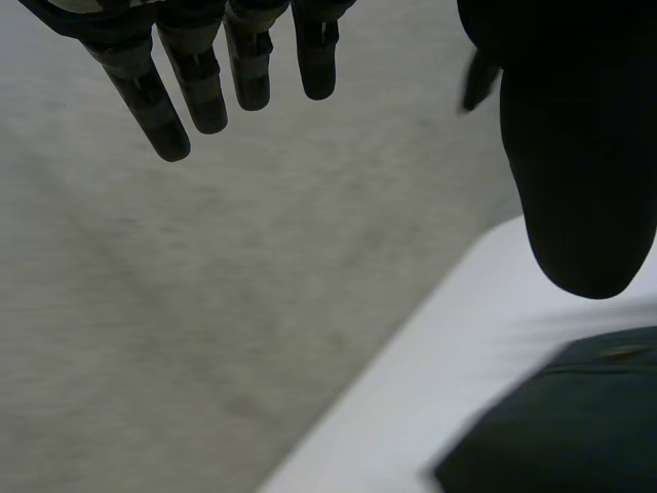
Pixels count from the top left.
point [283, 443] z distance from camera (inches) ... 23.7
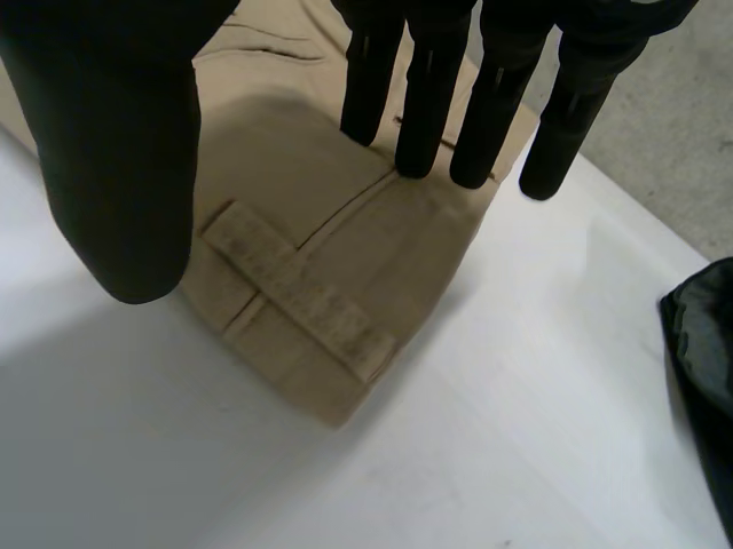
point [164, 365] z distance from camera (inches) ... 4.4
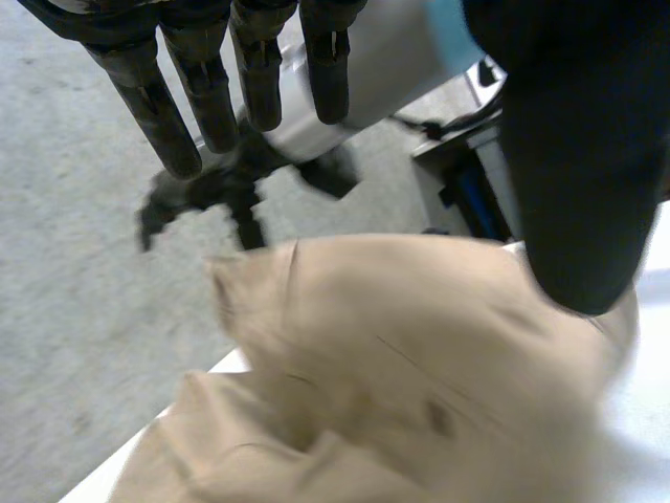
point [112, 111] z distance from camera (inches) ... 32.0
